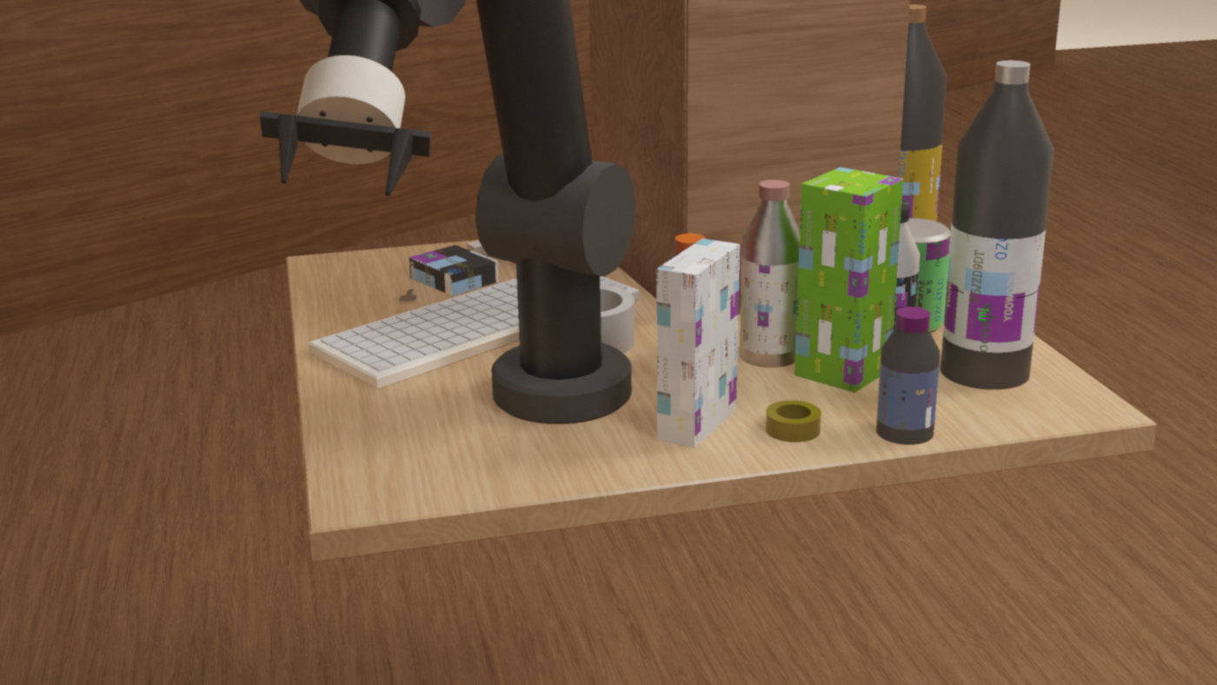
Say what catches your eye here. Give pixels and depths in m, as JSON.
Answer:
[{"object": "box", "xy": [697, 341], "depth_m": 1.251}]

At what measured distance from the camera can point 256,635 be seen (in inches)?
90.34

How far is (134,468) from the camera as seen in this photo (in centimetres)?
284.7

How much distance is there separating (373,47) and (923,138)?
0.774m

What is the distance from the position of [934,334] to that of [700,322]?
15.29 inches

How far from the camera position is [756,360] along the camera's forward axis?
145.4 cm

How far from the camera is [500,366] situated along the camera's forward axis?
1379mm

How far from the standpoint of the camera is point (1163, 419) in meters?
2.975

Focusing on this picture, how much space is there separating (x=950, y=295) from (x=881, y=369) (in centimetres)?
15.8

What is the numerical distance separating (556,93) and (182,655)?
4.583 feet

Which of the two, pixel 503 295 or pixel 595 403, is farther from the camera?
pixel 503 295

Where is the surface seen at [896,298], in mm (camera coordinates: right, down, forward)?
(288, -44, 1421)

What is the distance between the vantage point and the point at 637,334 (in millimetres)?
1542

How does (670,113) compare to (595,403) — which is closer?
(595,403)

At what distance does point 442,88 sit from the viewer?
4176 mm

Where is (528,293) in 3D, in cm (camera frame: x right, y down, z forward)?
(-7.5, -4.6, 132.6)

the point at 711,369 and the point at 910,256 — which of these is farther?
the point at 910,256

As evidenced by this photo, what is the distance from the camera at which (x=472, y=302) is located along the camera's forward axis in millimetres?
1591
